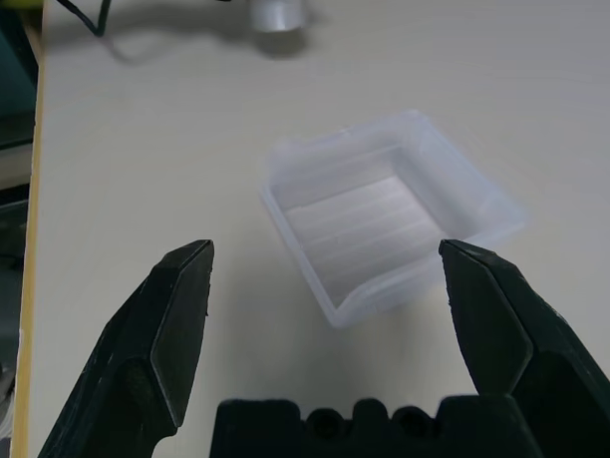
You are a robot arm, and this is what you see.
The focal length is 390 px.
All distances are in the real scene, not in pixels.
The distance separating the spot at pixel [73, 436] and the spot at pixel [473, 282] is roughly 9.3 cm.
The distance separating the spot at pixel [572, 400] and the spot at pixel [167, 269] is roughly 8.8 cm.
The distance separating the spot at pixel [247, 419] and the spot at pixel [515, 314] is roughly 5.9 cm.
